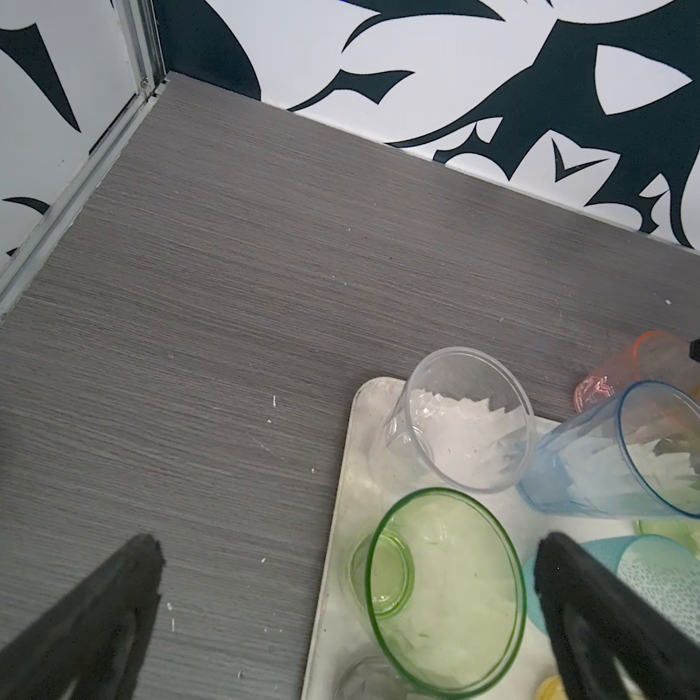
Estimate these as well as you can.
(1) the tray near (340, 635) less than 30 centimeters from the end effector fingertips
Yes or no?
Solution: yes
